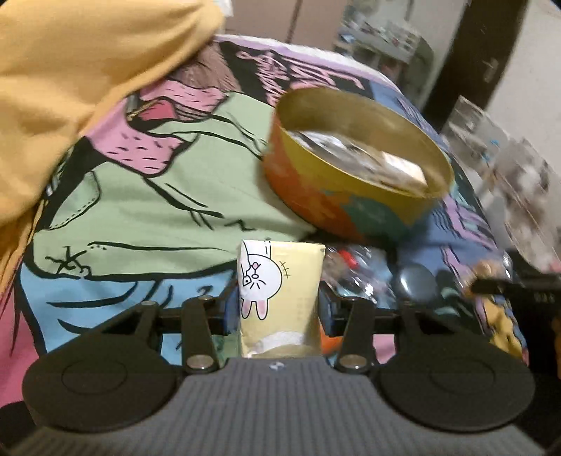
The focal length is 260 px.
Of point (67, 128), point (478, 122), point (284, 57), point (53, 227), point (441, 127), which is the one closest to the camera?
point (53, 227)

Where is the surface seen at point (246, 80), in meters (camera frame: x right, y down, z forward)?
(-0.071, -0.323, 0.527)

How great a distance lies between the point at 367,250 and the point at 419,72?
10.267 feet

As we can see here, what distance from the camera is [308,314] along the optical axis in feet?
0.439

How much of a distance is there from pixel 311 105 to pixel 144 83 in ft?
1.012

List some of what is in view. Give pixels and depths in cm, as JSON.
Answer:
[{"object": "yellow pack", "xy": [280, 295], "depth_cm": 13.5}]

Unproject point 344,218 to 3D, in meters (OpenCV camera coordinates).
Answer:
(0.070, -0.005, 0.271)

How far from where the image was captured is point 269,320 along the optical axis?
131mm

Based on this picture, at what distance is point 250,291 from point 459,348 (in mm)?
104

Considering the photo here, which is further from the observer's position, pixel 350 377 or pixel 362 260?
pixel 362 260

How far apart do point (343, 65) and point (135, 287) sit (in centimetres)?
92.5

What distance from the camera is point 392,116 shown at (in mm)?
403

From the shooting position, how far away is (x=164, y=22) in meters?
0.358

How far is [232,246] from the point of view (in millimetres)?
252

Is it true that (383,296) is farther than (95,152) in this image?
No

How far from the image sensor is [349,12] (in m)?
1.947

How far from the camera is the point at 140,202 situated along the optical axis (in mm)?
255

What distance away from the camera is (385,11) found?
6.405 ft
